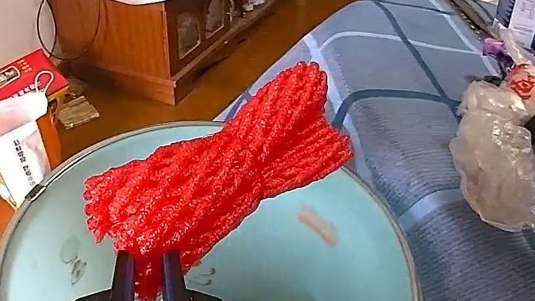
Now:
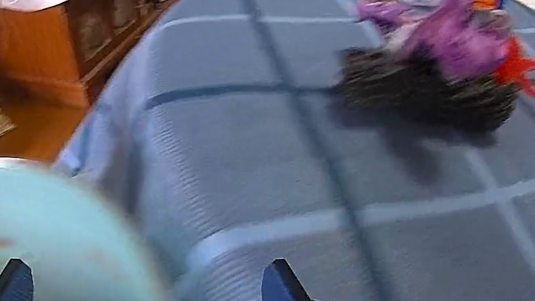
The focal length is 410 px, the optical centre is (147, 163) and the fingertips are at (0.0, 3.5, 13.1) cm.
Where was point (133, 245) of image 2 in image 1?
[375, 203]
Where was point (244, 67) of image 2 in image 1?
[410, 78]
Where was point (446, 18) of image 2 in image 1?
out of view
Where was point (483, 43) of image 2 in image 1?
out of view
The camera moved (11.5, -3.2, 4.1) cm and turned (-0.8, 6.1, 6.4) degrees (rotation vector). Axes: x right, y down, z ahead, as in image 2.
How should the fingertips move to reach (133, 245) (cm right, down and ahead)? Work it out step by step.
Match in image 1: (375, 203)
Lens distortion: too large to triangulate
Depth ~ 18.4 cm
Right of the camera = (x - centre x) * depth / focal length = (133 - 147) * 18.4 / 410 = -0.6 cm
Down from the camera = (y - centre y) * depth / focal length = (245 - 163) * 18.4 / 410 = 3.7 cm
From the fingertips = (right, down, depth) - fingertips = (-0.6, 3.7, 18.4) - (0.0, 3.5, 13.1) = (-0.6, 0.2, 5.3) cm
Between the fingers? no
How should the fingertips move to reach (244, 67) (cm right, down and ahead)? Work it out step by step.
Match in image 1: (410, 78)
Lens distortion: too large to triangulate
Depth ~ 26.3 cm
Right of the camera ~ 6.5 cm
Down from the camera ~ -6.5 cm
From the fingertips = (right, down, depth) - fingertips = (6.5, -6.5, 26.3) - (0.0, 3.5, 13.1) = (6.5, -10.0, 13.2) cm
Between the fingers? no
